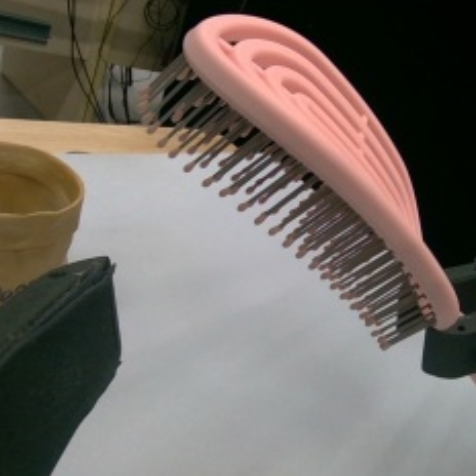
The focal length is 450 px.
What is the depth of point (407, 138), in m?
1.220
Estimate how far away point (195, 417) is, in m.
0.240
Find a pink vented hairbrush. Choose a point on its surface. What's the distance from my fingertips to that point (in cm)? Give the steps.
Where the fingertips would meet: at (328, 269), depth ≈ 11.2 cm
Pink vented hairbrush: at (255, 95), depth ≈ 9.7 cm
Forward = object depth - fingertip depth = 9.7 - 11.2 = -1.5 cm
Right of the fingertips ≈ -1.7 cm
Down from the fingertips ≈ -3.9 cm
Total distance = √(forward² + right² + down²) = √((-1.5)² + (-1.7)² + (-3.9)²) = 4.5 cm
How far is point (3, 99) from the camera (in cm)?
164.2
